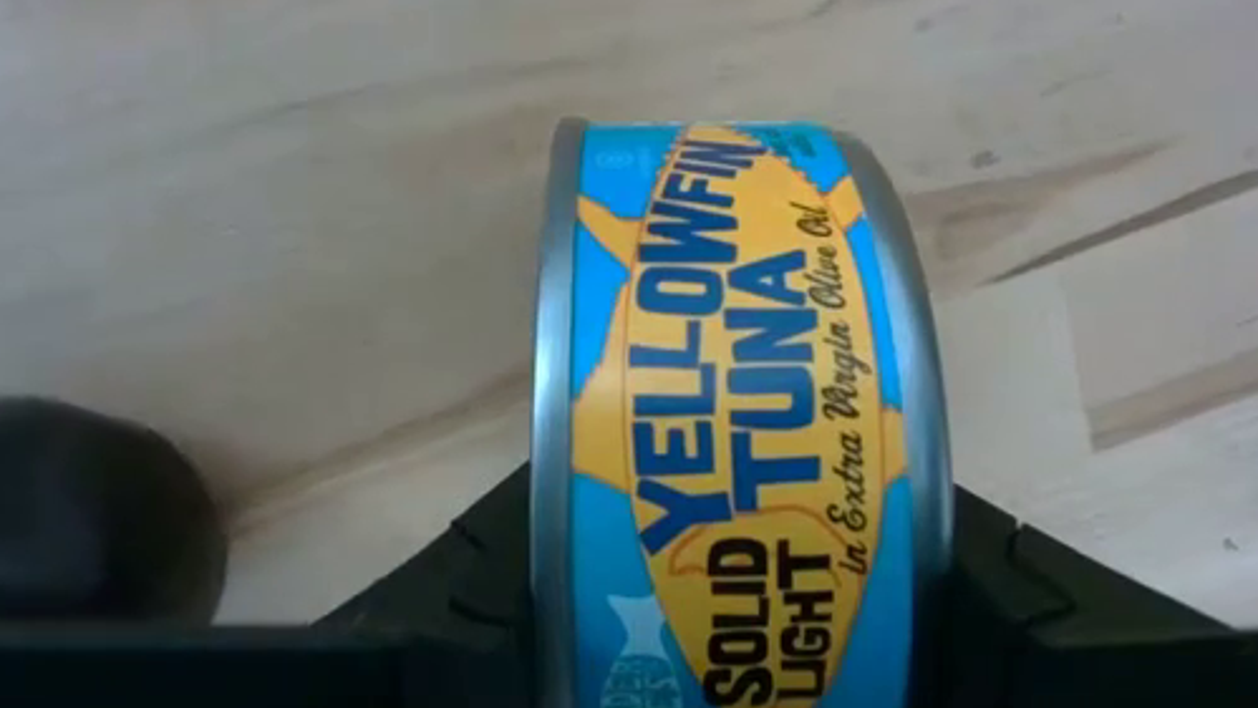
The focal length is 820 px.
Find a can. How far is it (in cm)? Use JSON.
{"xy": [739, 442], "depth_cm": 6.4}
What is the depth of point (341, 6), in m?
0.124
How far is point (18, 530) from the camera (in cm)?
10.2
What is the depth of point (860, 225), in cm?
7.4
